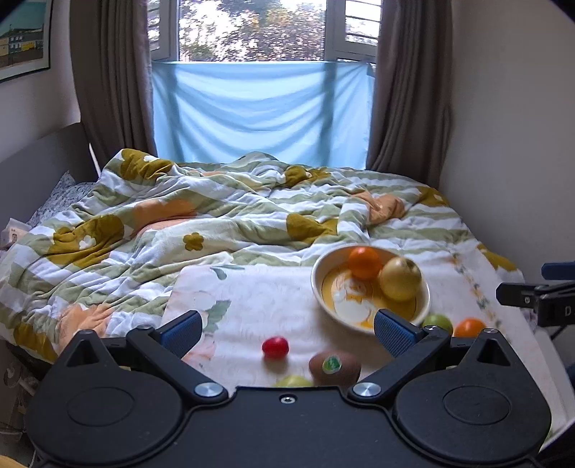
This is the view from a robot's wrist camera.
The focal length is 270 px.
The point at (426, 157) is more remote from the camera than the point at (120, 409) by 131.9 cm.
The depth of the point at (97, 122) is 112.0 cm.
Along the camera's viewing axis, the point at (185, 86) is 125.1 cm out.
